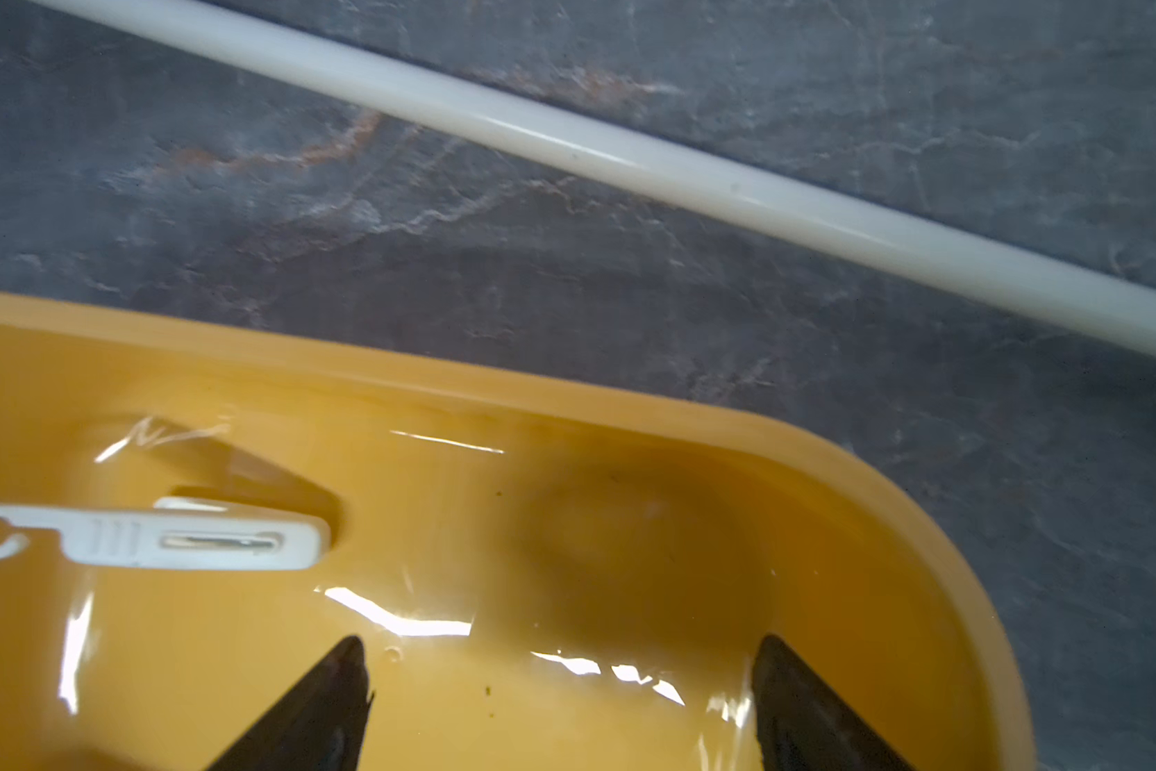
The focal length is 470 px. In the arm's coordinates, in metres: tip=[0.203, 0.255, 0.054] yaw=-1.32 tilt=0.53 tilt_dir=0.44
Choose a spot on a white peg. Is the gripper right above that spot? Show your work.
White peg: at (139, 538)
Going straight down, the gripper lands at: (573, 596)
Offset right in the picture ≈ -0.123 m
Offset up in the picture ≈ 0.015 m
Picture right, in the arm's axes = (cos(yaw), sin(yaw)) = (cos(-1.32), sin(-1.32)) = (0.248, -0.969)
Picture up, in the arm's axes = (-sin(yaw), cos(yaw)) = (0.969, 0.248)
Move = offset right × picture right + offset up × picture up = -0.123 × (0.248, -0.969) + 0.015 × (0.969, 0.248) = (-0.016, 0.123) m
New position = tip + move = (0.203, 0.255) + (-0.016, 0.123) = (0.187, 0.378) m
Distance to move = √((-0.016)² + 0.123²) = 0.124 m
Lined up (within 0.02 m)? 0.124 ≥ 0.02, so no
